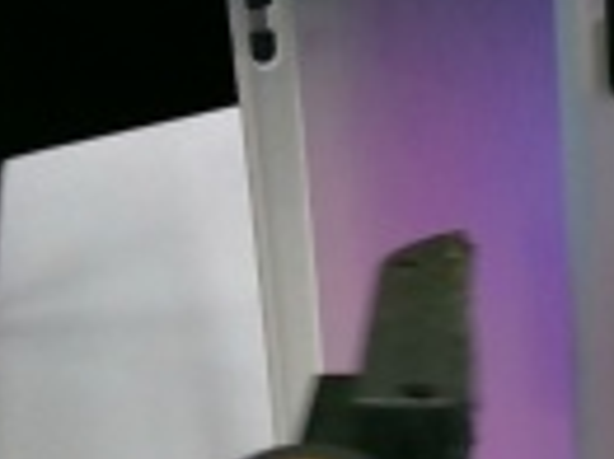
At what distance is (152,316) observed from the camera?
36.0 centimetres

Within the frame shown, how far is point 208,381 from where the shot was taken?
1.061 feet

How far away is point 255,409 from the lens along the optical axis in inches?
12.10

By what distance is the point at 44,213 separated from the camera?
442 millimetres

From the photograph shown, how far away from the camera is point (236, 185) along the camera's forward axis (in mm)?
431

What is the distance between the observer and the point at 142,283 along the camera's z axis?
0.381 m

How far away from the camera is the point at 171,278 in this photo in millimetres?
379

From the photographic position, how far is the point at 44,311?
0.378m

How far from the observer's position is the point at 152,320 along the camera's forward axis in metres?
0.358
